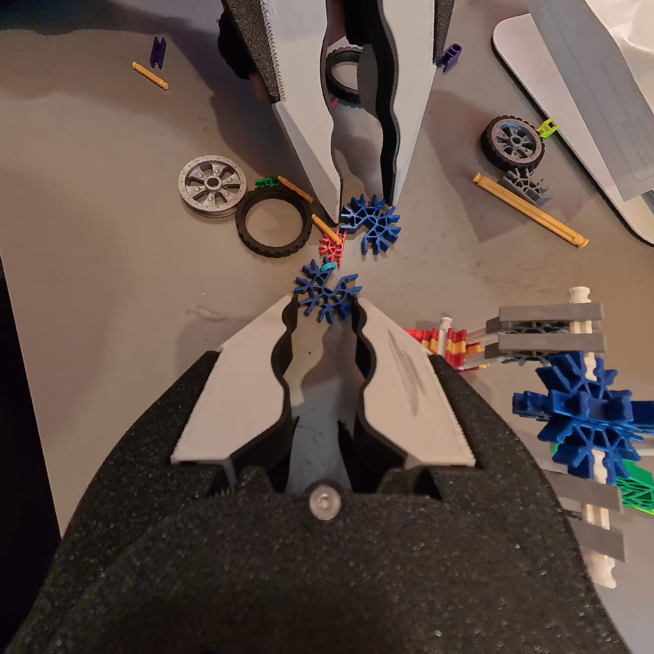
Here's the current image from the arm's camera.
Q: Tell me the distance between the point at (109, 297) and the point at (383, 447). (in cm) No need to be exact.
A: about 16 centimetres
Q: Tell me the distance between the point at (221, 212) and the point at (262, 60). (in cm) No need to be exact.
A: about 7 centimetres
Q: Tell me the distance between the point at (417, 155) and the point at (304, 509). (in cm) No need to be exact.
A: about 22 centimetres
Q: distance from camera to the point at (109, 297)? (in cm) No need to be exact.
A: about 14 centimetres
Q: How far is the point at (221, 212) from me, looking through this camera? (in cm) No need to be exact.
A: about 16 centimetres
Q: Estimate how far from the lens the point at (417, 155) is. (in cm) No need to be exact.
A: about 19 centimetres
